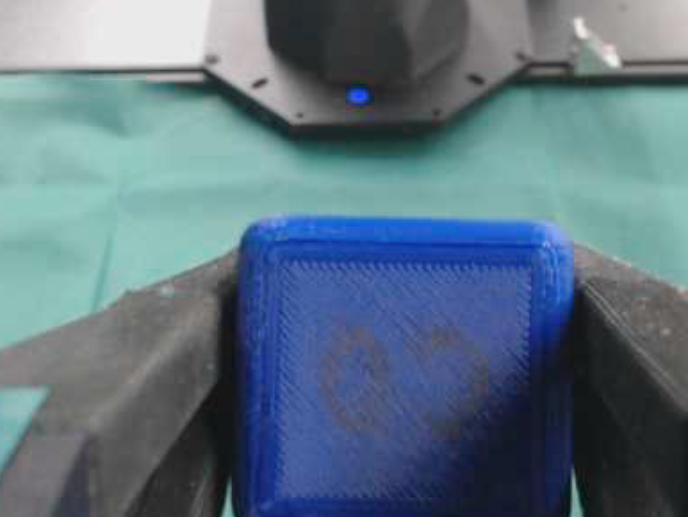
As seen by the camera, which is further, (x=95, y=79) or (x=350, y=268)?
(x=95, y=79)

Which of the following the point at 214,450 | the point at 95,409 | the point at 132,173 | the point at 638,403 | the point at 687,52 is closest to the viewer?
the point at 95,409

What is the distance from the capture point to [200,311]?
13.5cm

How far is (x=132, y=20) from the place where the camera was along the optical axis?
77.3 centimetres

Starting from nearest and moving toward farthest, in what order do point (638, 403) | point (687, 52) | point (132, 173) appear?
point (638, 403), point (132, 173), point (687, 52)

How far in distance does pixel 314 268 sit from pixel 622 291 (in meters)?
0.040

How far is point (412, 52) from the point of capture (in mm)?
660

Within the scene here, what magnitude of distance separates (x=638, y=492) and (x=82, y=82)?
61.1 centimetres

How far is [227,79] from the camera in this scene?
0.678 meters

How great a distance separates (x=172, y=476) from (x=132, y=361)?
0.027 m

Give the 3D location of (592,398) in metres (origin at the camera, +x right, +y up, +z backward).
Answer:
(0.032, -0.018, -0.144)

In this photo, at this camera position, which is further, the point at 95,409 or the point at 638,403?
the point at 638,403

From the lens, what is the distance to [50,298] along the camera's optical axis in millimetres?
590

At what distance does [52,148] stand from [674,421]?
598 millimetres

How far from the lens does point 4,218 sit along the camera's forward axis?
63.2 cm

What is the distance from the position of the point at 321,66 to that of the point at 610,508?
21.89 inches

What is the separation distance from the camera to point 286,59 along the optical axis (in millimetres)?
686

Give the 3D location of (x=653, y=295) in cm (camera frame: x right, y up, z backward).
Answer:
(3.8, -0.5, -13.9)

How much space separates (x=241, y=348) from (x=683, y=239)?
498 millimetres

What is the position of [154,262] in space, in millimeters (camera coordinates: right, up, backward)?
(-101, -2, -606)

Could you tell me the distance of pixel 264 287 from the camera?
15.0cm

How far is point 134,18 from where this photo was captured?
77.5 centimetres

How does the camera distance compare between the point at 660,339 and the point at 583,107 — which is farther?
the point at 583,107
